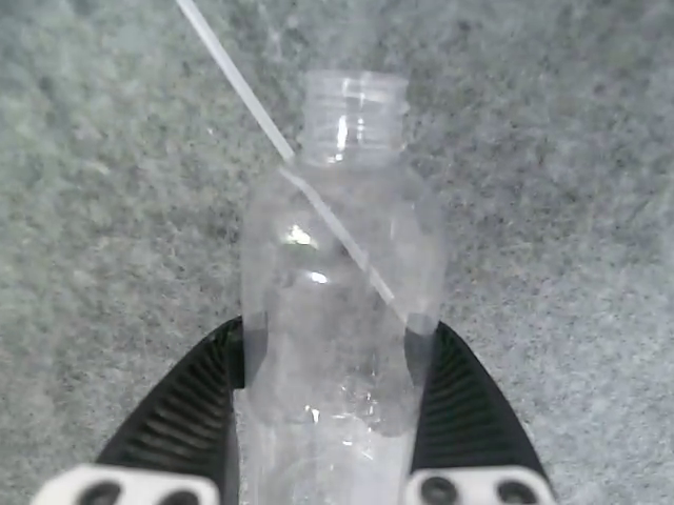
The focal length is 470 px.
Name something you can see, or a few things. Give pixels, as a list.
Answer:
- clear bottle (337, 264)

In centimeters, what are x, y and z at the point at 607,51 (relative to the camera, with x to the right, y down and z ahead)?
(6.6, -5.1, 12.0)

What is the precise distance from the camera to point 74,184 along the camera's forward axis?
12.4cm

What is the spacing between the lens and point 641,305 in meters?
0.148

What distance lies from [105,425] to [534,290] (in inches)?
5.52

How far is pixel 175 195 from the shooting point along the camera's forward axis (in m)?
0.127

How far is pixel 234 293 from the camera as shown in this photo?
0.138m

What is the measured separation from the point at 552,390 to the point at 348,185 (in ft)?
0.326

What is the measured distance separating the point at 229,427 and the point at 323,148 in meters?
0.066

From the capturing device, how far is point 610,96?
0.408ft

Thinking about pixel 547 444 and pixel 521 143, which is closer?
pixel 521 143

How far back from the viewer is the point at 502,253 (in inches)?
5.45

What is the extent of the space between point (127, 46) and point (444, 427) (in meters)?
0.111

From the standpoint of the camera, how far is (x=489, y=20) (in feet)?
0.380

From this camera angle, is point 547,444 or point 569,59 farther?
point 547,444

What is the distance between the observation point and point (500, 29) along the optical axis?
117 millimetres

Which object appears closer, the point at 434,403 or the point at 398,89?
the point at 434,403

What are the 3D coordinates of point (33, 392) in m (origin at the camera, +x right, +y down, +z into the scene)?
(-0.096, 0.043, 0.146)
